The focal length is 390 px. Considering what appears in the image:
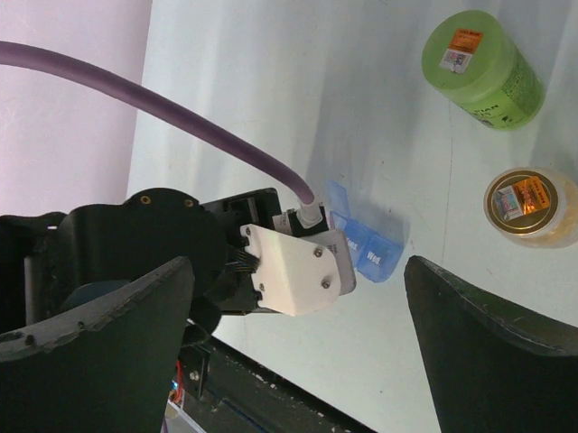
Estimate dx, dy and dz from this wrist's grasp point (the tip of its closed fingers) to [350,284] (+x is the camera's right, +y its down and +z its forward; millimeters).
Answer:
(35, 25, 95)

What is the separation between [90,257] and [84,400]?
0.302 feet

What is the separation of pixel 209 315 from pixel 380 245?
17.6 cm

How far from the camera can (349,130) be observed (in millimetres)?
417

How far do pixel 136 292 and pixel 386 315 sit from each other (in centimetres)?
30.6

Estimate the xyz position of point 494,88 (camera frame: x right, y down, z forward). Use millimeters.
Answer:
(127, -79, 235)

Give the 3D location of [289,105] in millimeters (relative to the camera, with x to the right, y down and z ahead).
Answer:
(1, -138, 486)

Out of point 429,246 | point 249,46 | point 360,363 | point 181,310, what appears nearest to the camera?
point 181,310

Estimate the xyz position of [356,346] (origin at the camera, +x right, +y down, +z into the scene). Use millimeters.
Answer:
(68, 132, 391)

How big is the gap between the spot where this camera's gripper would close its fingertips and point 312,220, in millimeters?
83

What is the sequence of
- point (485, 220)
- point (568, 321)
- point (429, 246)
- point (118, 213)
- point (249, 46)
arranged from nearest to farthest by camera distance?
point (118, 213) → point (568, 321) → point (485, 220) → point (429, 246) → point (249, 46)

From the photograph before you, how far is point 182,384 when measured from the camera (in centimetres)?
58.0

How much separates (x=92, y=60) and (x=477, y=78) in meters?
0.775

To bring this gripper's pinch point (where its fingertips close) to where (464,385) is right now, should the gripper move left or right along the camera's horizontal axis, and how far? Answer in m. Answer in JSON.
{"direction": "right", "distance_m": 0.040}

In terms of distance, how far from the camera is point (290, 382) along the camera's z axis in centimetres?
45.3

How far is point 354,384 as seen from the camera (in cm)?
38.8

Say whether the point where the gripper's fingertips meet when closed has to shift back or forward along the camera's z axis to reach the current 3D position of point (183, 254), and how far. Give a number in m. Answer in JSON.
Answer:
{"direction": "forward", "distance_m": 0.029}

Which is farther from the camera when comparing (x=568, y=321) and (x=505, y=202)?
(x=568, y=321)

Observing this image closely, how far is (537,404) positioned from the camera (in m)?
0.066

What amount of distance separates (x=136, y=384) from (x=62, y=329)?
0.095 ft

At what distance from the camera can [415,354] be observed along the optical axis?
1.134 ft

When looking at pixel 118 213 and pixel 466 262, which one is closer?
pixel 118 213

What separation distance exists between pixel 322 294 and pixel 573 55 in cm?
25.4

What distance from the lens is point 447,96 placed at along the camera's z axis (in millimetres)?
245

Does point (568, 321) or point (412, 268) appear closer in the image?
point (412, 268)

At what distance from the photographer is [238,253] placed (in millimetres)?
266

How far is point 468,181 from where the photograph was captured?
32.4cm
